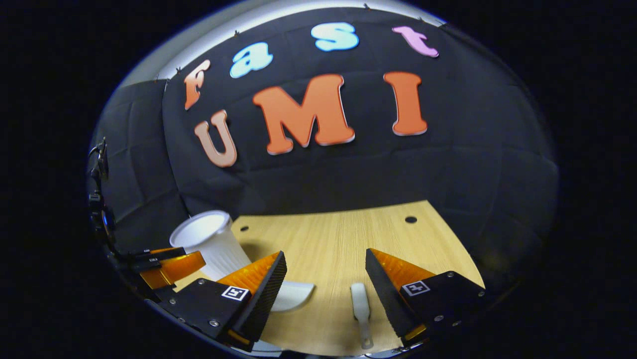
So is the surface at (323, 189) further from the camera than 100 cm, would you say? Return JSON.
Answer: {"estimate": false}
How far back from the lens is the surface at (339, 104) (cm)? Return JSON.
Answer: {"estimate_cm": 36}
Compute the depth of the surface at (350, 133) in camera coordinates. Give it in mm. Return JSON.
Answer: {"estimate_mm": 398}
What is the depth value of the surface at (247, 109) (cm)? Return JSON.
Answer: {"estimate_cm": 39}
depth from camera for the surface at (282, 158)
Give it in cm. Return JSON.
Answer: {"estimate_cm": 47}
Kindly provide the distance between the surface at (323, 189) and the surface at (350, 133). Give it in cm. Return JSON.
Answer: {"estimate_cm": 22}
